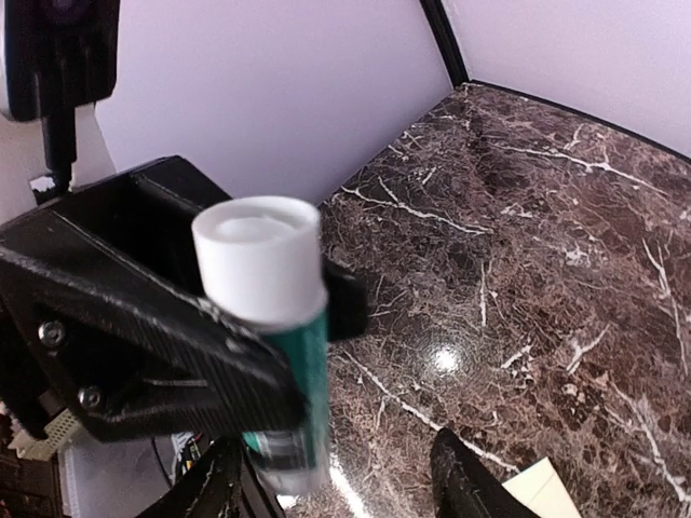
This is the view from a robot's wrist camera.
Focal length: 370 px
Q1. Along the viewing direction, how far away is the stick located at (283, 345)?
A1. 0.063 meters

Q2. Is the point at (510, 219) or is the point at (352, 82) the farther one from the camera?
A2. the point at (352, 82)

Q3. Under 0.031 meters from the camera, the point at (78, 16)? Answer yes or no.
A3. no

Q4. The stick located at (283, 345) from the point at (78, 16), distance?
A4. 0.097 meters

Q5. Which object has the greater depth, the point at (44, 75) or the point at (604, 284)?
A5. the point at (604, 284)

